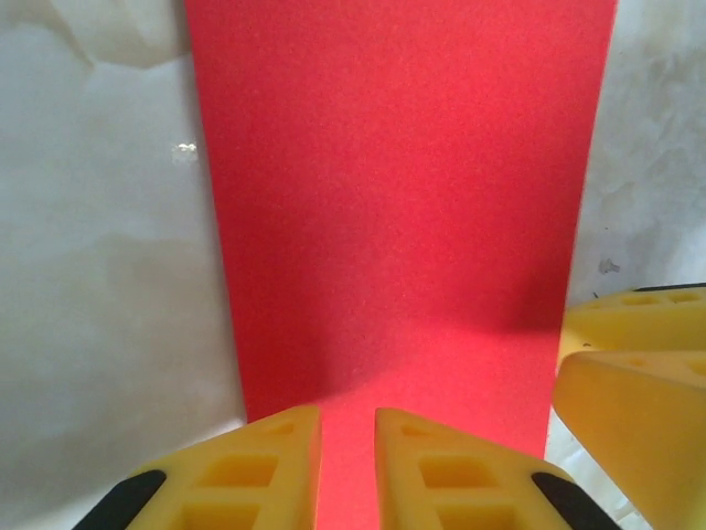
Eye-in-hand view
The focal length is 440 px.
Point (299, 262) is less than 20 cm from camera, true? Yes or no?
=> Yes
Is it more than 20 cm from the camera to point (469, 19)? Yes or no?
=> No
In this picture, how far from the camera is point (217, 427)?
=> Somewhere near 9.7 cm.
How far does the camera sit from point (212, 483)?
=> The depth is 6.8 cm.
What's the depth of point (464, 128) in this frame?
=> 10.8 cm from the camera.
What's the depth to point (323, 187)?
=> That's 9.4 cm.
